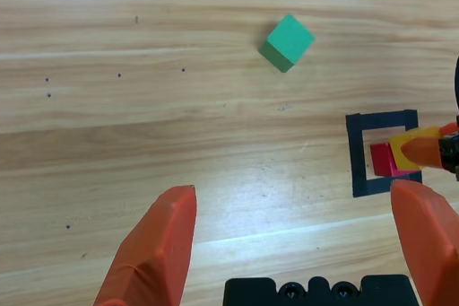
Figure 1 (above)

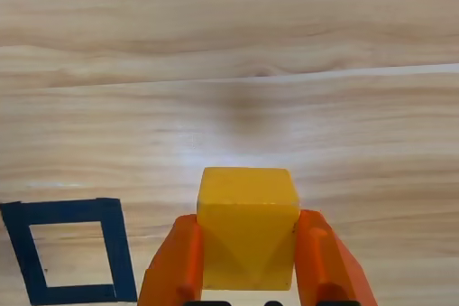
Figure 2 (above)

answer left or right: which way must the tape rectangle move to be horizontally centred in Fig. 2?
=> Right.
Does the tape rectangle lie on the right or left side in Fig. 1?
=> Right.
